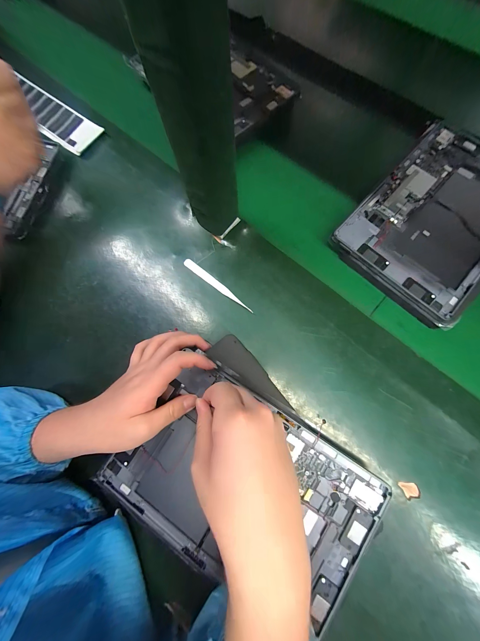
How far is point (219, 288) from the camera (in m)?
0.278
